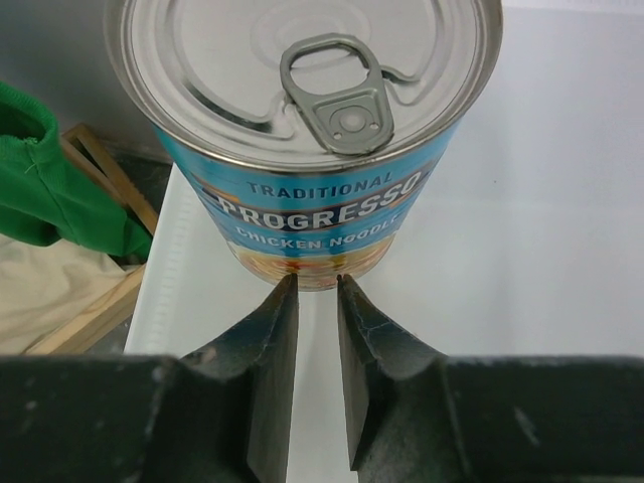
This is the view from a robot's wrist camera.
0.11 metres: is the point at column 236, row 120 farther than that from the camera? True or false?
false
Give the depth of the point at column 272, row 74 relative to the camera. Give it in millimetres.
about 87 millimetres
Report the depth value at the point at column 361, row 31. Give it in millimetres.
about 91 millimetres
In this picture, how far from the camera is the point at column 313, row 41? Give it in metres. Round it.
about 0.09 metres
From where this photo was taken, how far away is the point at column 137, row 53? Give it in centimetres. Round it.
about 8 centimetres
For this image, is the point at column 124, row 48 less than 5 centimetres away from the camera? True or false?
false
